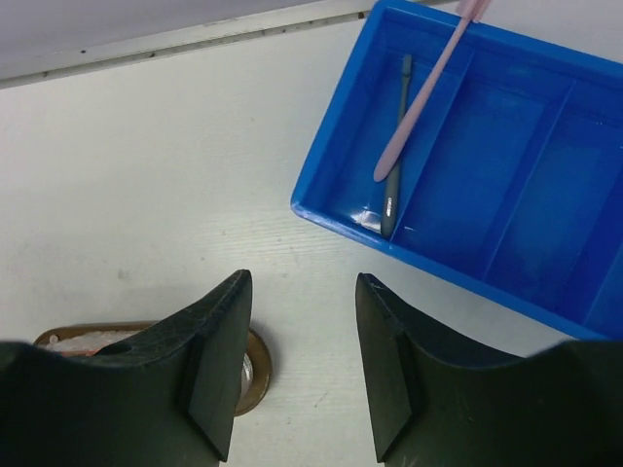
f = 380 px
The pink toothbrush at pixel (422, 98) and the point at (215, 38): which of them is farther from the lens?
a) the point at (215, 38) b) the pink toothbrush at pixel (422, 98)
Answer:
a
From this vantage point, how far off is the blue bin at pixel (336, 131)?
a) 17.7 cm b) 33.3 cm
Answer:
b
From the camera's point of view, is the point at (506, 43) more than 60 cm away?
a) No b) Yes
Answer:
a
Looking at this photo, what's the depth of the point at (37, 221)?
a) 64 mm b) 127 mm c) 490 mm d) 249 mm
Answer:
c
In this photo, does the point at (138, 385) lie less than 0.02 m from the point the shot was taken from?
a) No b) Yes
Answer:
a
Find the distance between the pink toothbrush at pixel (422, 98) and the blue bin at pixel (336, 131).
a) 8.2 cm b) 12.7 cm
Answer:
a
